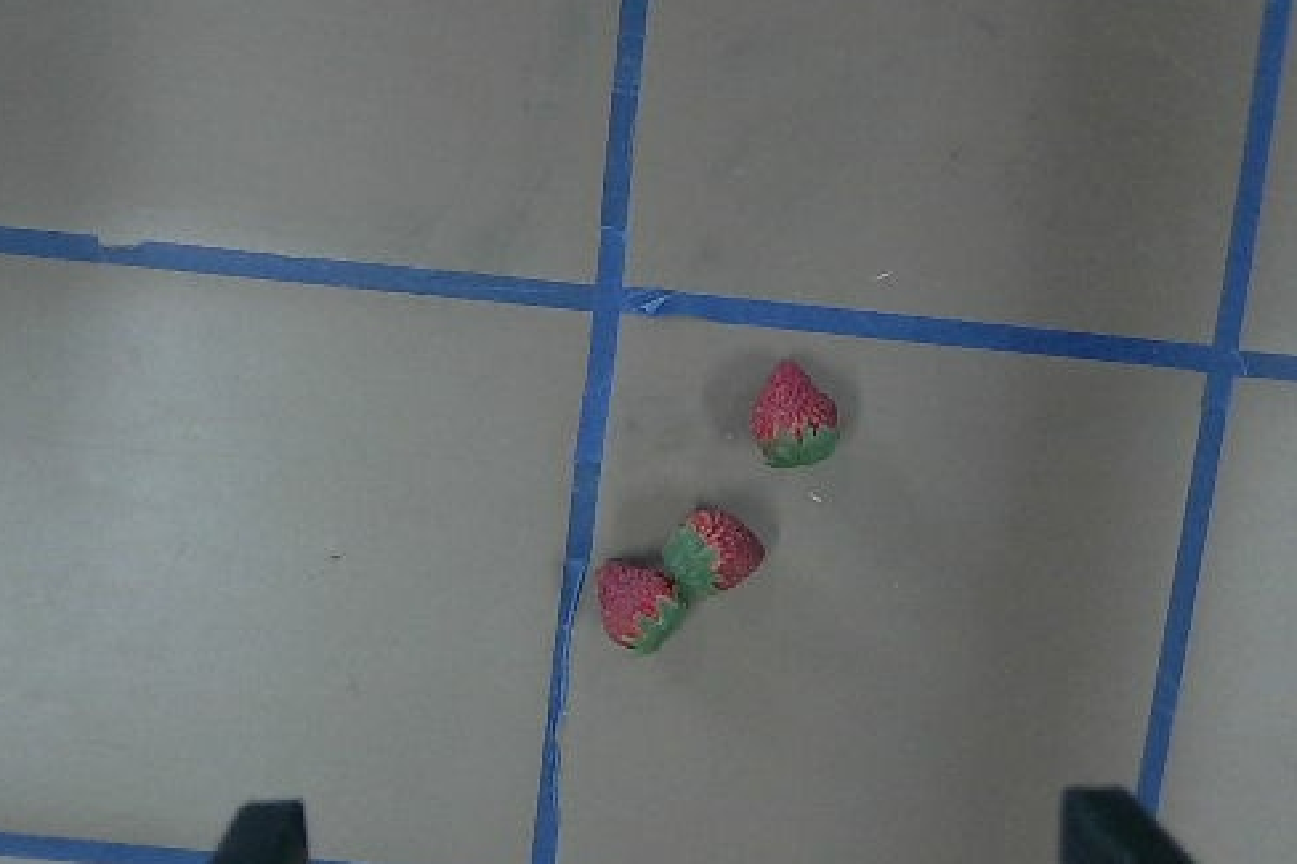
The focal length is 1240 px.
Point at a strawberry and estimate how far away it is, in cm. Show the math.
Pixel: (796, 416)
Edges: (794, 362), (794, 463)
Span in pixels = 463 - 362 = 101 px
Physical span ≈ 3.7 cm
Depth = focal length × physical span / span in pixels = 1240 × 3.7 / 101 = 45.4 cm
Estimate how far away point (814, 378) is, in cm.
47.0
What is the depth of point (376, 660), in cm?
48.0
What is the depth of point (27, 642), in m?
0.477
